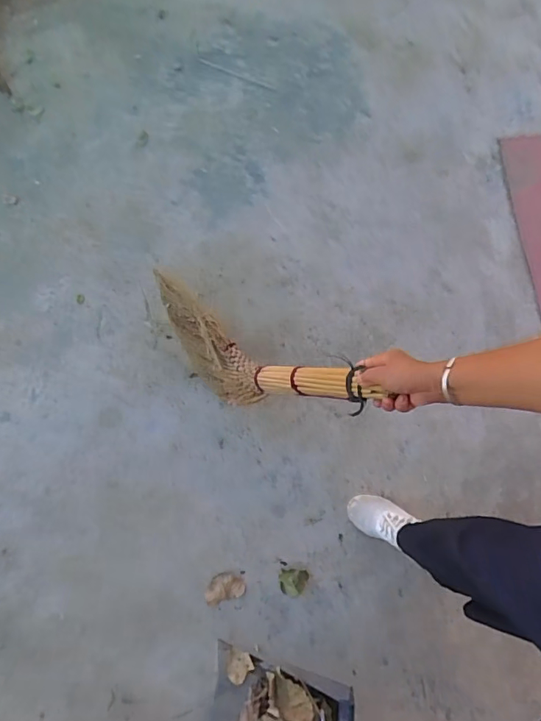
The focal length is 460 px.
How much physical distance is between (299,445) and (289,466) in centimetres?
5.6

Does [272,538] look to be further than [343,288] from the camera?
No

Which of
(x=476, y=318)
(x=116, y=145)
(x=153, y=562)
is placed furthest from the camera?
(x=116, y=145)

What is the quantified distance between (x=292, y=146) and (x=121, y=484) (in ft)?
3.458

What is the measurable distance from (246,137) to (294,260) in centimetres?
43.7

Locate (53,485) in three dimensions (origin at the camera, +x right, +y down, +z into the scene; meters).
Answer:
(-0.526, 0.304, 1.102)

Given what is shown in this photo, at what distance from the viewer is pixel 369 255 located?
4.127 ft

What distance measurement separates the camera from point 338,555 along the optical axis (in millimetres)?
1056

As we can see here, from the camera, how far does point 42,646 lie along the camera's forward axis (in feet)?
3.293

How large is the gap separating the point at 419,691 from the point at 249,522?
521 mm

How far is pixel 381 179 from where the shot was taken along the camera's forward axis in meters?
1.301

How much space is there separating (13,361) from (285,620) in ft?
3.046

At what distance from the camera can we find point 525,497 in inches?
44.46

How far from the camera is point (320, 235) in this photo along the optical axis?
1271 millimetres

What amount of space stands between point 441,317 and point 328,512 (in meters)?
0.585

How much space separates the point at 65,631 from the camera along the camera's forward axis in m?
1.009

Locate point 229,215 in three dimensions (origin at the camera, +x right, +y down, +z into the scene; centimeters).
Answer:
(-11.6, -40.9, 129.0)

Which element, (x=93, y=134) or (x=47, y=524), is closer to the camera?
(x=47, y=524)

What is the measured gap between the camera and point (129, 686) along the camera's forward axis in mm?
984

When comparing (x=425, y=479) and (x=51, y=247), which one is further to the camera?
(x=51, y=247)

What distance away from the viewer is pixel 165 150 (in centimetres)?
135.1

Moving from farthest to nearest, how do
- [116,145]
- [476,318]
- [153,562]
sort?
1. [116,145]
2. [476,318]
3. [153,562]

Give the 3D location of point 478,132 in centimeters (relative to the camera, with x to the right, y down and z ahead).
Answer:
(60.9, -66.8, 134.9)
